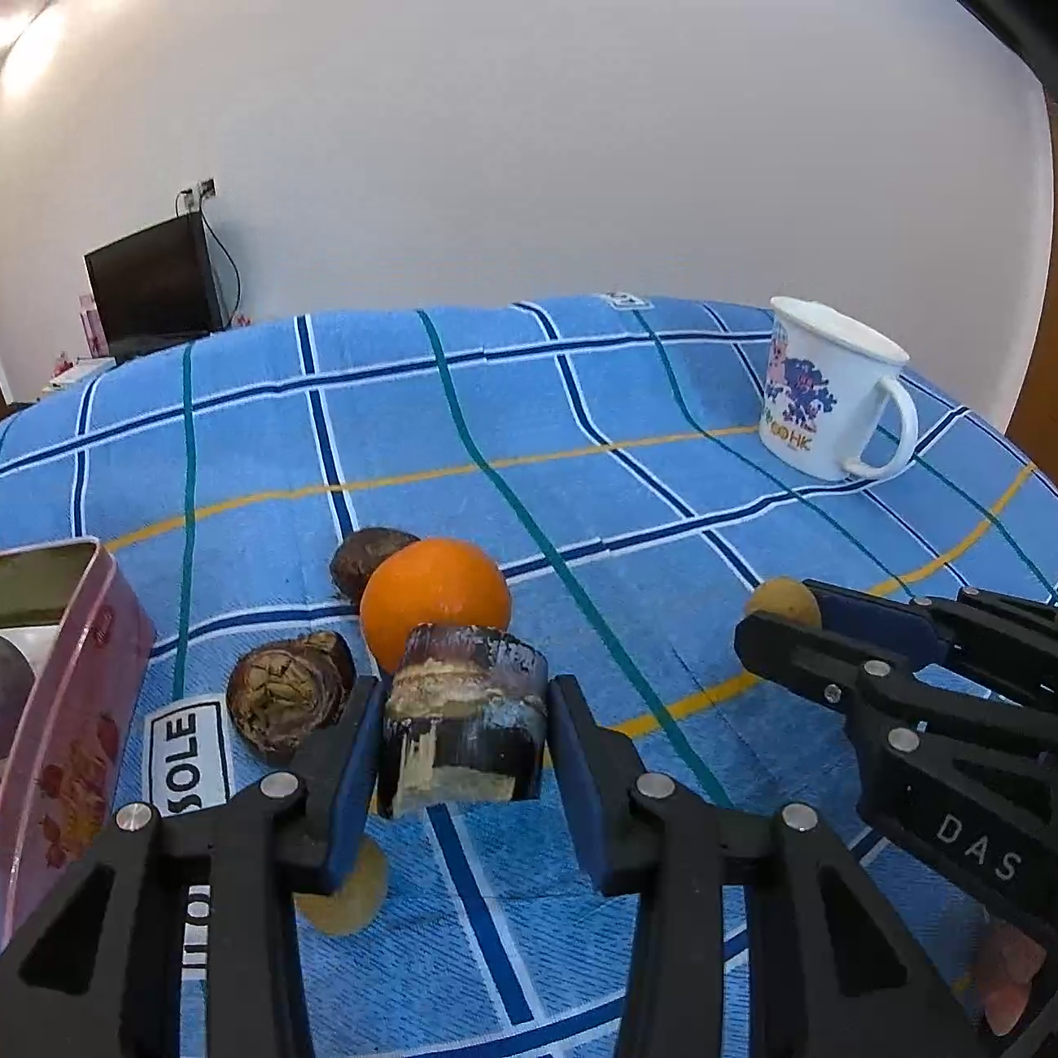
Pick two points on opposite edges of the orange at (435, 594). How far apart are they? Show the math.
Physical size ≈ 4.4 cm
Edge pixels: (361, 622), (500, 571)
Size in pixels = sqrt((500 - 361)^2 + (622 - 571)^2) = 148 px
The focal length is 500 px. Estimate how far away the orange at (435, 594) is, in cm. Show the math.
Distance from the camera = focal length * physical size / size in pixels = 500 * 4.4 / 148 = 14.9 cm
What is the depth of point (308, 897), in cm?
9.4
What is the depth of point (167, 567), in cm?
20.5
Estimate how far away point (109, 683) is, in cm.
14.0
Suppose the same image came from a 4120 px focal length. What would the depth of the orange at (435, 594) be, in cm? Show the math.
Distance from the camera = focal length * physical size / size in pixels = 4120 * 4.4 / 148 = 122.5 cm
